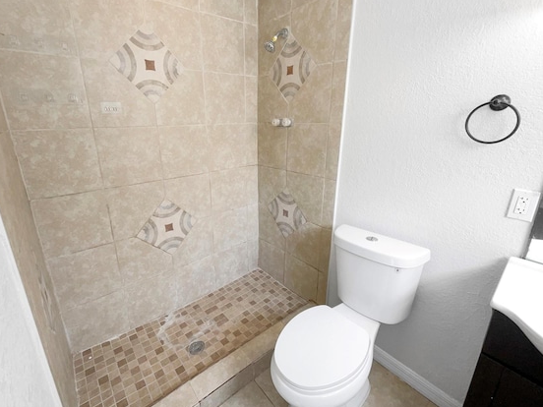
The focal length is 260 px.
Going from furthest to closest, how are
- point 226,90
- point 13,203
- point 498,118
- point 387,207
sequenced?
1. point 226,90
2. point 387,207
3. point 498,118
4. point 13,203

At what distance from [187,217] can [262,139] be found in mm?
731

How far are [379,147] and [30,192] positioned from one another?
160cm

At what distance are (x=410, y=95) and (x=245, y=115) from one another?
3.21 ft

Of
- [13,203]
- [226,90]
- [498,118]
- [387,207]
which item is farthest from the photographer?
[226,90]

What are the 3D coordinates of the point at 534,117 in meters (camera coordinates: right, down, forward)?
(0.83, -0.28, 0.88)

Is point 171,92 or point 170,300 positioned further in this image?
point 170,300

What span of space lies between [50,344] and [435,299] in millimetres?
1530

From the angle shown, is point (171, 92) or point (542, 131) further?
point (171, 92)

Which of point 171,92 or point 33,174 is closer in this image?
point 33,174

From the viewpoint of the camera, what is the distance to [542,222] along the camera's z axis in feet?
3.06

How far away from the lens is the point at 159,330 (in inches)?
62.6

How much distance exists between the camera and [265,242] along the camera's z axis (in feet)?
6.67

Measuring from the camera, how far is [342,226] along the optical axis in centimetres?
139

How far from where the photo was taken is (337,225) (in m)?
1.51

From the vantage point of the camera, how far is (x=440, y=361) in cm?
128

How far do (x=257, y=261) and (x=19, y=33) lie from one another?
1886mm

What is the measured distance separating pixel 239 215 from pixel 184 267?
52 cm

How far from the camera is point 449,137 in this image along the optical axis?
1050 millimetres

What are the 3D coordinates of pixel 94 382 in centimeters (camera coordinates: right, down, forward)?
(-88, 89, 127)

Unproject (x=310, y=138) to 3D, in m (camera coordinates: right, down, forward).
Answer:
(0.21, -0.38, 1.49)

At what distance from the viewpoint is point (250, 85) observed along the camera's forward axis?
1.68 metres

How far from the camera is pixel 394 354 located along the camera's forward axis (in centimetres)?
145
